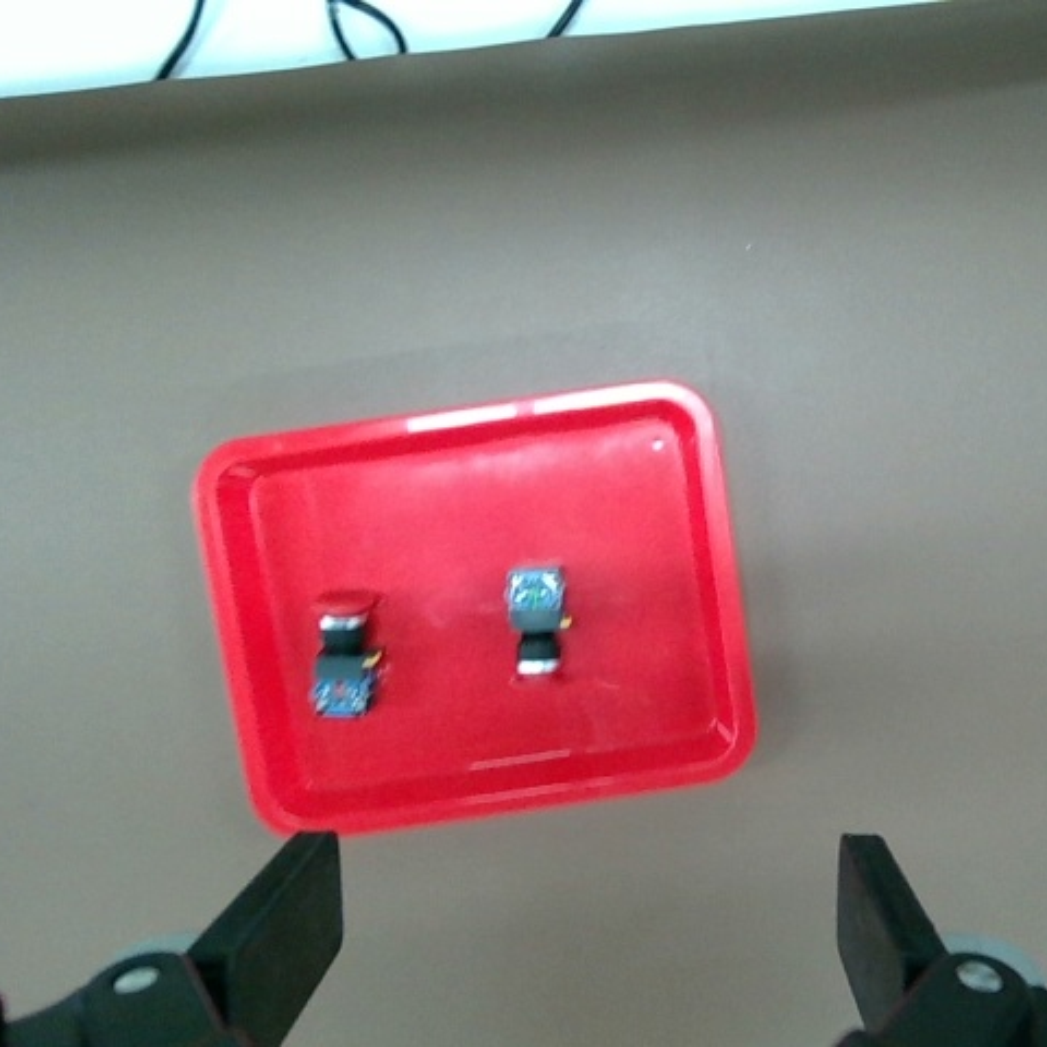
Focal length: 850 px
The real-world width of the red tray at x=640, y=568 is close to 333 mm.
